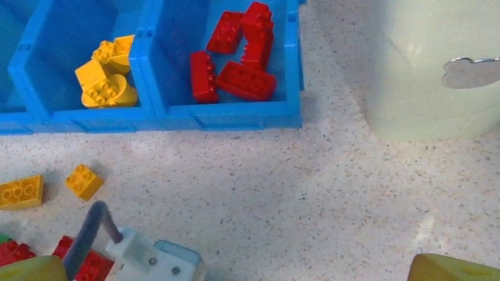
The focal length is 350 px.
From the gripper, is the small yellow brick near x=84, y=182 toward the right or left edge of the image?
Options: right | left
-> left
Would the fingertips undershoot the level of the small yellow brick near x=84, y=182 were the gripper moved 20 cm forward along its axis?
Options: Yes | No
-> Yes
